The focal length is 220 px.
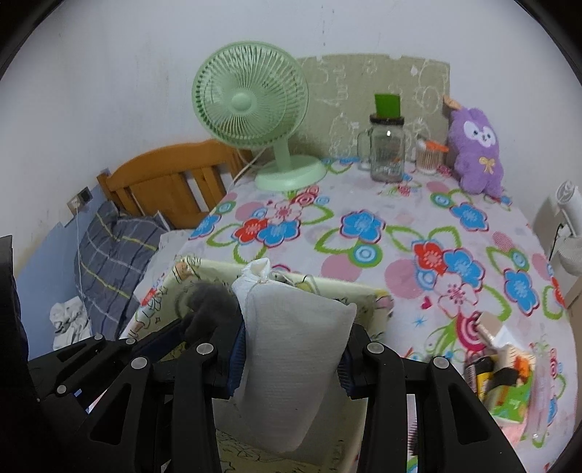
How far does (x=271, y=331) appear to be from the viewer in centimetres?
9.0

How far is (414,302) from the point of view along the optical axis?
0.233 m

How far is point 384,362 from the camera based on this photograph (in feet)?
0.225

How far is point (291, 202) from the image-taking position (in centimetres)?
43.9

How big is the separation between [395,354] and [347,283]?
0.301 ft

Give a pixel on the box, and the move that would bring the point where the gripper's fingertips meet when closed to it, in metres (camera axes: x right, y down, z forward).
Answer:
[367,291], offset (0.056, -0.006, 0.025)

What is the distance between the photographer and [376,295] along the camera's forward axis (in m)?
0.149

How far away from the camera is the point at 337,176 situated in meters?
0.488

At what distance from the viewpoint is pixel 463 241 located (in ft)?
0.915

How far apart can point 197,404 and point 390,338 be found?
216 millimetres

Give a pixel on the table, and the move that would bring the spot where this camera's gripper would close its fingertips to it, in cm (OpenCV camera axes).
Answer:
(400,218), offset (18.8, -8.8, 21.6)

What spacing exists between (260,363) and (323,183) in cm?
44.1

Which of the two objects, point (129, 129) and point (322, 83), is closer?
point (322, 83)

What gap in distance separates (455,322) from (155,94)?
0.952 m

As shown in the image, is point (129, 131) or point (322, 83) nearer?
point (322, 83)

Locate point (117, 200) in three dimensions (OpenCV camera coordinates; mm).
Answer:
(-949, -270, 948)

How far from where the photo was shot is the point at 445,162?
1.522 ft

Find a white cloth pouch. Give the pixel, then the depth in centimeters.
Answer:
(295, 349), 8.6 centimeters

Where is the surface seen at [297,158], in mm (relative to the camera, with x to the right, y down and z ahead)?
(20, -234, 547)

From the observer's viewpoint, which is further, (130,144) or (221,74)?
(130,144)
